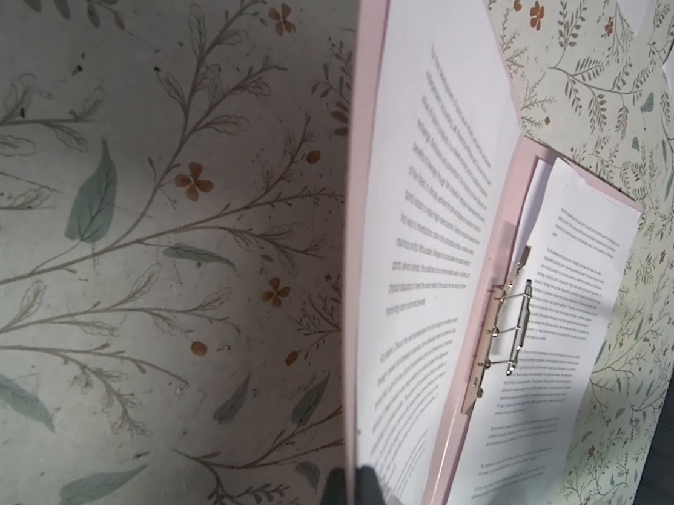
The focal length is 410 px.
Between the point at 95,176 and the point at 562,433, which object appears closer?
the point at 95,176

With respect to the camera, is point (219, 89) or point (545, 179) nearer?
point (219, 89)

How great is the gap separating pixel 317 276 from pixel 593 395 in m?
0.424

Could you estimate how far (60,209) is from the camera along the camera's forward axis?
0.147m

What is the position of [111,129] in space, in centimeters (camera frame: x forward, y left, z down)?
(15.1, 8.2, -4.2)

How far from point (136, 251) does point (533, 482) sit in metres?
0.440

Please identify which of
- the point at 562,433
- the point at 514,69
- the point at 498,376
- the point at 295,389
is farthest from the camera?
the point at 562,433

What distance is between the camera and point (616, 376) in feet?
1.637

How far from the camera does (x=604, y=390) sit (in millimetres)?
483

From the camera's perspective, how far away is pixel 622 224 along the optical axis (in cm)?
42.0

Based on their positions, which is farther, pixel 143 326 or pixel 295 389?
pixel 295 389

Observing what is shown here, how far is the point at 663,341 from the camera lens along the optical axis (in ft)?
1.909

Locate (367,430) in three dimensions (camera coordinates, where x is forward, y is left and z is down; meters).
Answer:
(0.101, -0.008, 0.042)

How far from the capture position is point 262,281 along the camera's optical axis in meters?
0.197

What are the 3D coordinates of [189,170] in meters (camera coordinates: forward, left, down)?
(0.169, 0.060, -0.031)

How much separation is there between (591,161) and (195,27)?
1.129 ft

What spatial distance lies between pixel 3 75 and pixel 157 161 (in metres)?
0.049

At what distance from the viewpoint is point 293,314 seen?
21.0cm

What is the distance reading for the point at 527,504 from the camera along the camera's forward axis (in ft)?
1.368

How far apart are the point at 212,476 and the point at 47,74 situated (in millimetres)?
173

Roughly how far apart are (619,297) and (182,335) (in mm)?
476

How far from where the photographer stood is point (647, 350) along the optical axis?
545mm

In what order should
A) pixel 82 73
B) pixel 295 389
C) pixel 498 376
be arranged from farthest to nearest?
pixel 498 376
pixel 295 389
pixel 82 73
